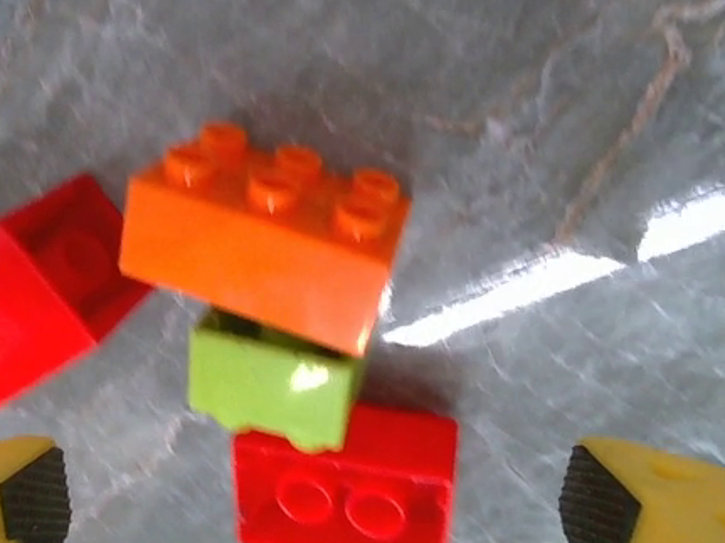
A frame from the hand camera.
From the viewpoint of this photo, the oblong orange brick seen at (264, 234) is 11 cm away.
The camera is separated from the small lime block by 12 cm.
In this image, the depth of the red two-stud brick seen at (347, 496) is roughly 14 cm.
